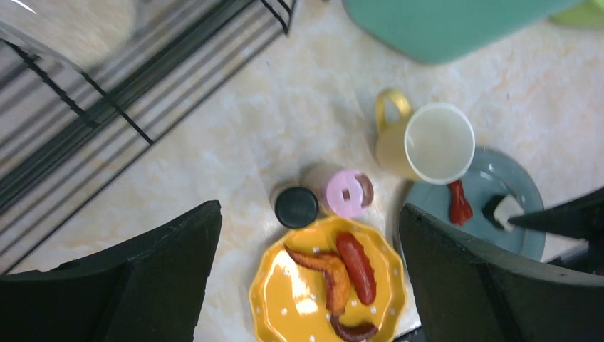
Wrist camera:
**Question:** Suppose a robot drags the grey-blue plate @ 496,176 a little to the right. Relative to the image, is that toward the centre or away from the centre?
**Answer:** Away from the centre

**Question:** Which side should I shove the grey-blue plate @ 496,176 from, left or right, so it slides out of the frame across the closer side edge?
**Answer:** Left

